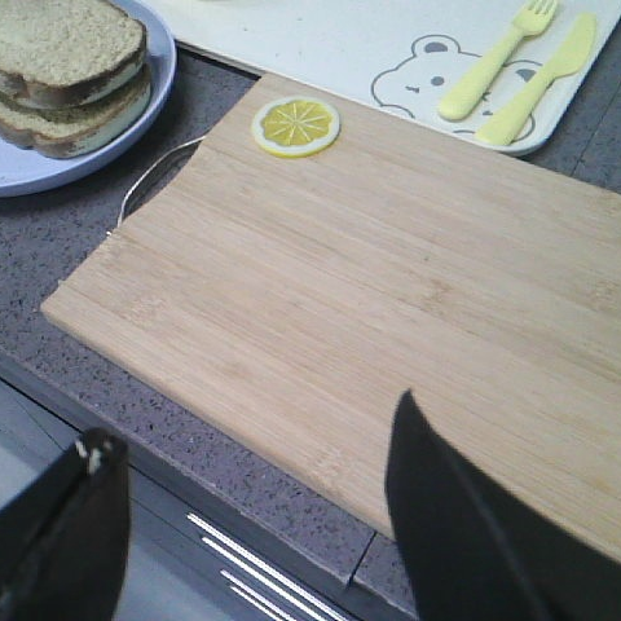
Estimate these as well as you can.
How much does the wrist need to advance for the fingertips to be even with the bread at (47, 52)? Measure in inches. 14.2 in
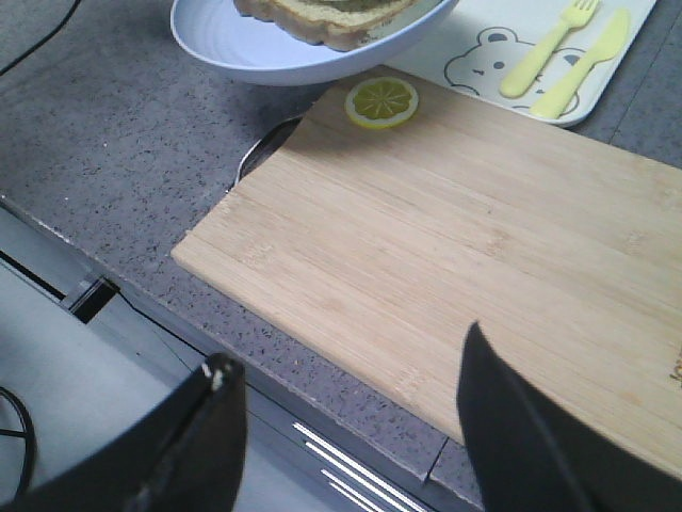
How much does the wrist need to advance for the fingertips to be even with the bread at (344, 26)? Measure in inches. 12.2 in
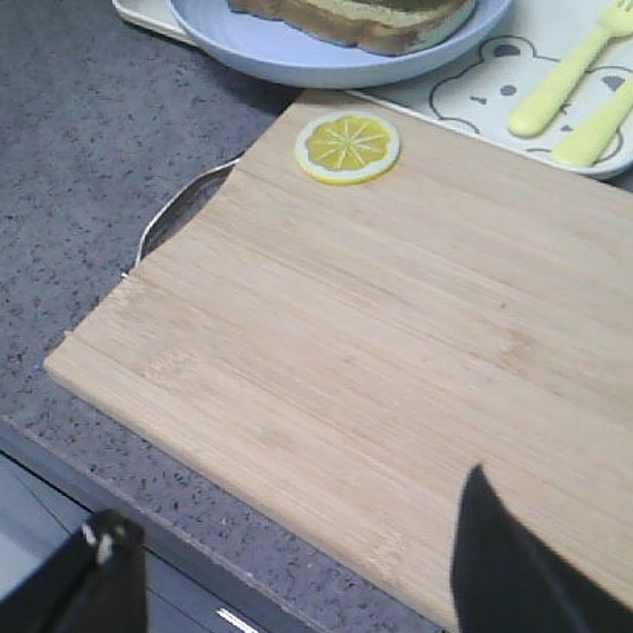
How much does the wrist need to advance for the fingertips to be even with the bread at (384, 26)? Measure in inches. 15.6 in
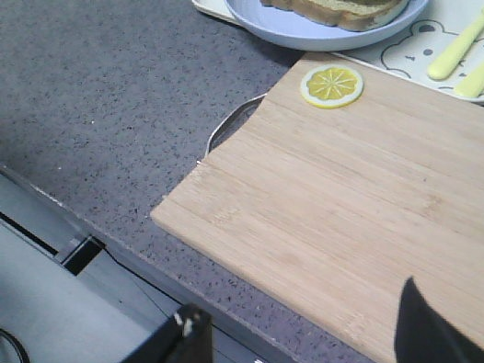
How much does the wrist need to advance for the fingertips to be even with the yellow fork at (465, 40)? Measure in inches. 15.2 in
